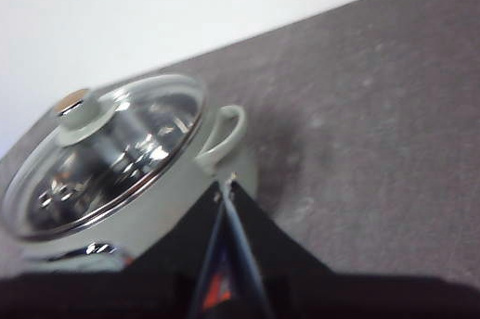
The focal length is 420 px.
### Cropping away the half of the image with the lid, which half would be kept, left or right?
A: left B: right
B

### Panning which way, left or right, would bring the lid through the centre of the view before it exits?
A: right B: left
B

